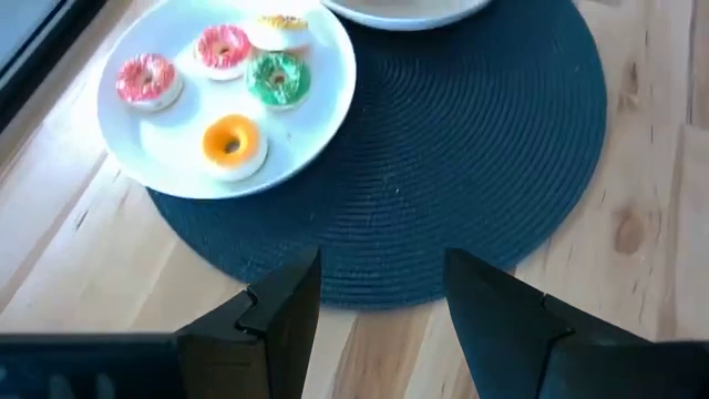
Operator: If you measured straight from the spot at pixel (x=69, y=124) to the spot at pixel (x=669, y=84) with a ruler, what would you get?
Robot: About 18.8 in.
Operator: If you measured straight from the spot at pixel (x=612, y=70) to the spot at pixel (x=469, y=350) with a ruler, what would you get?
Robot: About 11.8 in.
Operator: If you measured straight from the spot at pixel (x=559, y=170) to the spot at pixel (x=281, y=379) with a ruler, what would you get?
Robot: About 9.9 in.
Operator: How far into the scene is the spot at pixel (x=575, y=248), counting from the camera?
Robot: About 9.3 in.
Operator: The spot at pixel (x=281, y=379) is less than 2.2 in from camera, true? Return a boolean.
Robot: False
